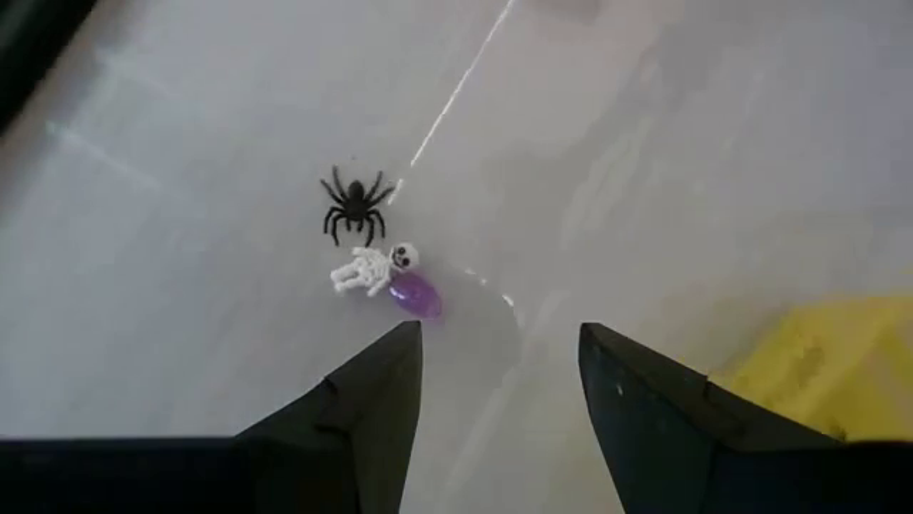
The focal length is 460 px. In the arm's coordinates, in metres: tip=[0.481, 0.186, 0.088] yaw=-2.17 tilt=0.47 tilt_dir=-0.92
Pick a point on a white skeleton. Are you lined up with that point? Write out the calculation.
White skeleton: at (368, 271)
Spot straight below the gripper: (453, 325)
Error right in the image ~ -0.035 m
Error up in the image ~ 0.022 m
Image right, in the arm's axes = (cos(yaw), sin(yaw)) = (cos(-2.17), sin(-2.17)) = (-0.564, -0.826)
Image up, in the arm's axes = (-sin(yaw), cos(yaw)) = (0.826, -0.564)
Move = error right * image right + error up * image up = -0.035 * (-0.564, -0.826) + 0.022 * (0.826, -0.564) = (0.038, 0.017) m
Goal = tip + move = (0.481, 0.186) + (0.038, 0.017) = (0.519, 0.203) m
Length of the move = sqrt(0.038**2 + 0.017**2) = 0.042 m
Lined up (within 0.02 m)? 0.042 >= 0.02, so no
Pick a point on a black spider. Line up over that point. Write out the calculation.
Black spider: at (357, 204)
Spot straight below the gripper: (453, 325)
Error right in the image ~ -0.040 m
Error up in the image ~ 0.049 m
Image right, in the arm's axes = (cos(yaw), sin(yaw)) = (cos(-2.17), sin(-2.17)) = (-0.564, -0.826)
Image up, in the arm's axes = (-sin(yaw), cos(yaw)) = (0.826, -0.564)
Move = error right * image right + error up * image up = -0.040 * (-0.564, -0.826) + 0.049 * (0.826, -0.564) = (0.063, 0.005) m
Goal = tip + move = (0.481, 0.186) + (0.063, 0.005) = (0.544, 0.191) m
Length of the move = sqrt(0.063**2 + 0.005**2) = 0.063 m
Lined up before the move (within 0.02 m)? 0.063 >= 0.02, so no
